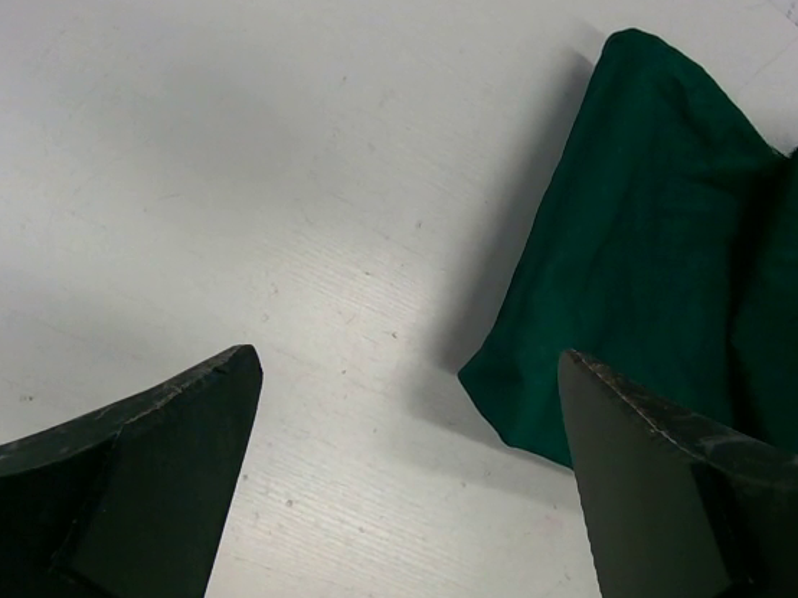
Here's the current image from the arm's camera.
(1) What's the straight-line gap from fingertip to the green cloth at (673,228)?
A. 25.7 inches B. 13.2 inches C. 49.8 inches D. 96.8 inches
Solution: B
